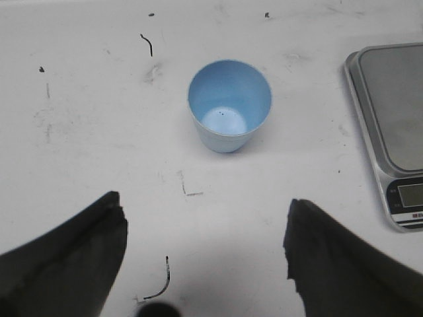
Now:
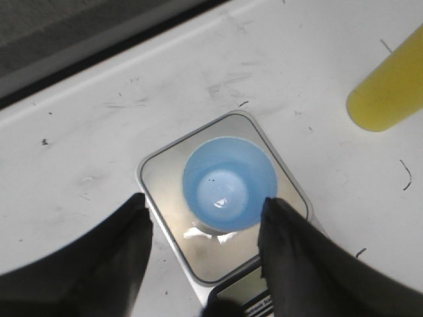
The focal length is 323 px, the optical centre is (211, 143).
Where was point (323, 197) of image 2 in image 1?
out of view
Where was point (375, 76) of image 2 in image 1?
out of view
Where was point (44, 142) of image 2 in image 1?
[266, 15]
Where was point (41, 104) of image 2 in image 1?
out of view
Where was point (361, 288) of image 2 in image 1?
on the gripper
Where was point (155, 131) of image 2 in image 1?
[364, 40]
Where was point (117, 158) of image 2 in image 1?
[324, 50]
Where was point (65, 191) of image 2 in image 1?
[273, 58]
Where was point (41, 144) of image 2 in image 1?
[263, 15]
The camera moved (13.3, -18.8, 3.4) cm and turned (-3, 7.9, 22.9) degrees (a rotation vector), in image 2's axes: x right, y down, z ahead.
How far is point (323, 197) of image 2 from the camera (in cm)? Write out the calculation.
Match in image 1: out of view, so can't triangulate
Depth ≈ 37.2 cm
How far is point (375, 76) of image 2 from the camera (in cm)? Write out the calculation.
Match in image 1: out of view, so can't triangulate
Depth ≈ 35.3 cm
